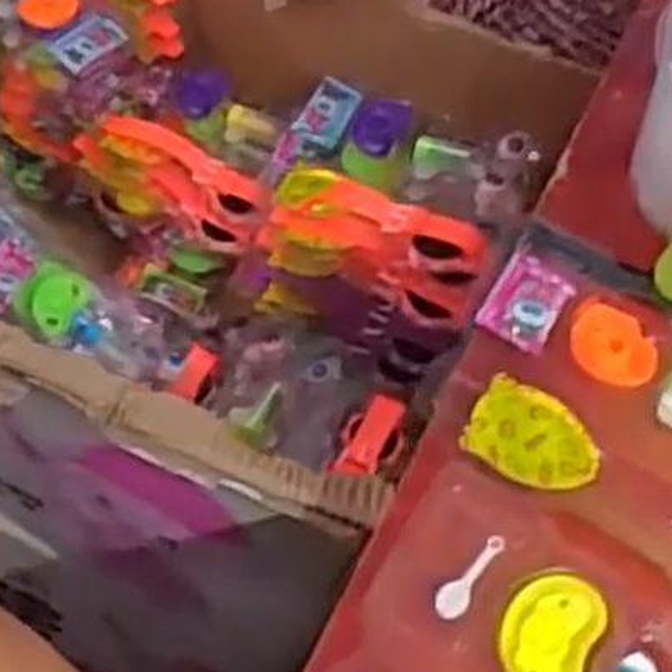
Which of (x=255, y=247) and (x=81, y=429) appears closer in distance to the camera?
(x=81, y=429)

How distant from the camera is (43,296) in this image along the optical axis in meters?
0.738

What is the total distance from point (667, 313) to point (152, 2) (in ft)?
1.532

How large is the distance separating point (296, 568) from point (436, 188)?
0.970 ft

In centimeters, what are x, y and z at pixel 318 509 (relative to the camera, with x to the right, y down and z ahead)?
(-0.9, 7.9, 52.0)

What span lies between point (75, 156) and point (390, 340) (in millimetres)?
276

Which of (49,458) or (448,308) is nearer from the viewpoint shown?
(49,458)

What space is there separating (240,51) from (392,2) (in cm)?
15.5

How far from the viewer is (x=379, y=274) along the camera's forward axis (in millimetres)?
734

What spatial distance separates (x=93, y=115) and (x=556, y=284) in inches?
15.71

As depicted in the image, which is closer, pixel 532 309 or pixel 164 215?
pixel 532 309

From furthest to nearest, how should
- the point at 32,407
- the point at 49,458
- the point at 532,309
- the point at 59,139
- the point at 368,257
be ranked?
the point at 59,139 > the point at 368,257 > the point at 49,458 > the point at 32,407 > the point at 532,309

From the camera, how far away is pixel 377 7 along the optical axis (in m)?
0.730

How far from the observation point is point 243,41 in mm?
823

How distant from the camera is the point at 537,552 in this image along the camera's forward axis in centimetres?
45.0

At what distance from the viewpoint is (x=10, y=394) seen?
1.762 feet

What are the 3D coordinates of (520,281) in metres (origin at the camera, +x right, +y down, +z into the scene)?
(0.083, -0.026, 0.518)

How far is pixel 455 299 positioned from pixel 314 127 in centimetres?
15.9

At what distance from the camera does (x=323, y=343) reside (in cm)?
75.8

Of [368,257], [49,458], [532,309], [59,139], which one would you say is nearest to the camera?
[532,309]

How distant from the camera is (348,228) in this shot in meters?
0.720

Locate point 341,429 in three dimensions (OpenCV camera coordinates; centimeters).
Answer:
(0.3, 6.1, 75.1)

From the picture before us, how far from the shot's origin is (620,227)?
2.006 feet
